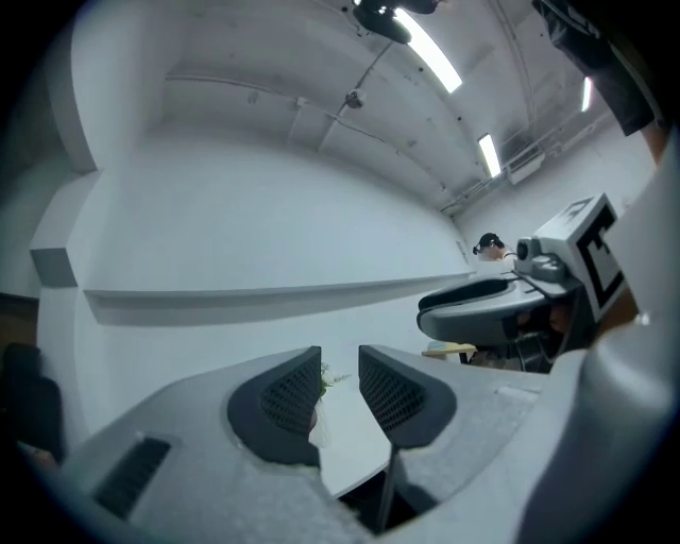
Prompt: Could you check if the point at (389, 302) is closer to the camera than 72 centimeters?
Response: no

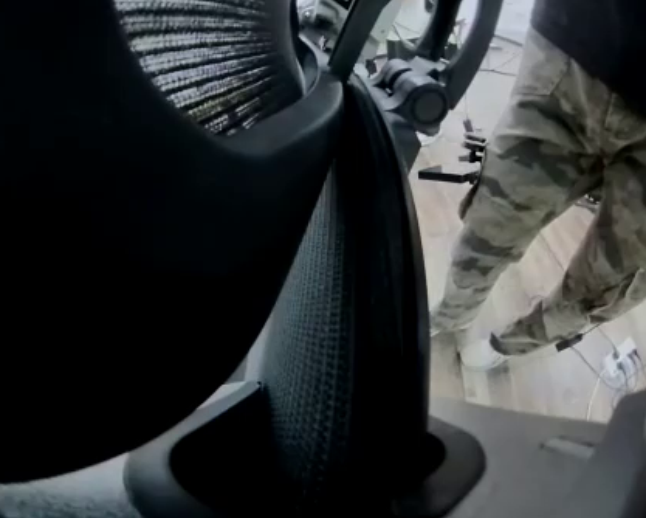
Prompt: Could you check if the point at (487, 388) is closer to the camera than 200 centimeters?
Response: yes

